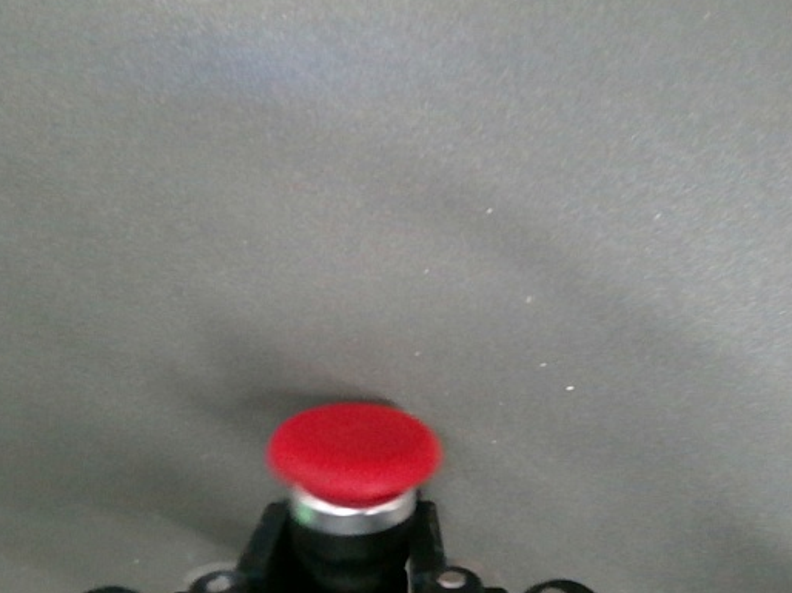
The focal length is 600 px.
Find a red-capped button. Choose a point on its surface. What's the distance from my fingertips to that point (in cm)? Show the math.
Where the fingertips would meet: pixel (352, 563), depth ≈ 16.4 cm
Red-capped button: pixel (356, 455), depth ≈ 13.2 cm
Ahead = object depth − fingertip depth = 13.2 − 16.4 = -3.2 cm
Right of the fingertips ≈ 0.3 cm
Down from the fingertips ≈ -3.6 cm
Total distance = √(ahead² + right² + down²) = √((-3.2)² + 0.3² + (-3.6)²) = 4.8 cm
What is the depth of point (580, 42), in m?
0.128
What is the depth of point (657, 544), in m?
0.160
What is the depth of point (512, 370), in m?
0.148
